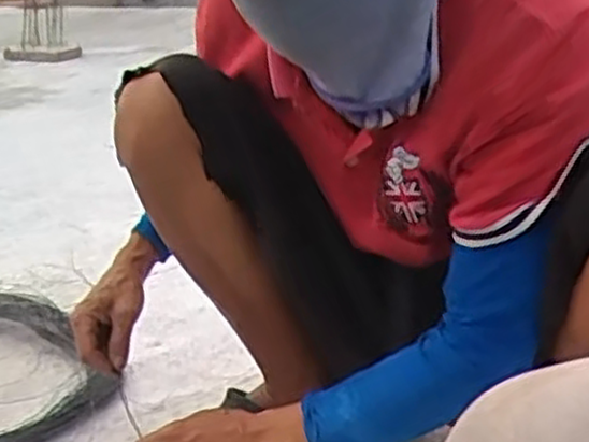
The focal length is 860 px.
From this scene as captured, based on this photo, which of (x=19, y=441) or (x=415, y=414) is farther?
(x=19, y=441)

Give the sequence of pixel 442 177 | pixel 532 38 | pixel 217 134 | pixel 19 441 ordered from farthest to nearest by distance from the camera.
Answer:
1. pixel 19 441
2. pixel 217 134
3. pixel 442 177
4. pixel 532 38

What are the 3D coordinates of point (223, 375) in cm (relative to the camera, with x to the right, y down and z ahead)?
(-10.2, 22.0, 121.7)

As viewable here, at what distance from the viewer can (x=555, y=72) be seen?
2.052ft

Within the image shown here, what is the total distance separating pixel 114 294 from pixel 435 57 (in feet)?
1.575

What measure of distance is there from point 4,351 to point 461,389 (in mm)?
796

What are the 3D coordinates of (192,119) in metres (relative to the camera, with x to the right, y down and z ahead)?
(-0.090, -0.090, 0.761)

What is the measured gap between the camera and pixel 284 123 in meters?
0.778

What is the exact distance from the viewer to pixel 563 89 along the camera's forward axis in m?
0.629

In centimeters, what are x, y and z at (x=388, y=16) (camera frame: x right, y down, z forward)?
(6.5, -14.2, 61.0)

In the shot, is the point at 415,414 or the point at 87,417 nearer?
the point at 415,414

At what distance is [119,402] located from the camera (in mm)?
1096

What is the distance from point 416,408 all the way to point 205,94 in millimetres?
333

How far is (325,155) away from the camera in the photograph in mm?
784

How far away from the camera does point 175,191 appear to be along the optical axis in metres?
0.801

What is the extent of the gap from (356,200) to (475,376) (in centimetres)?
19.3

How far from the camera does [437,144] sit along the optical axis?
68.8 cm

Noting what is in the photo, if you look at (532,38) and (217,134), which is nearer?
(532,38)

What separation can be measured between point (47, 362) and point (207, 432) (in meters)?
0.468

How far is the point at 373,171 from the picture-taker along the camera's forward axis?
0.773 m

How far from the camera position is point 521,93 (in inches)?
25.24

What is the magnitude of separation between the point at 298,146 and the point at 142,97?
0.148 metres

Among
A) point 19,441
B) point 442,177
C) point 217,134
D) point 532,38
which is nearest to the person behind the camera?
point 532,38
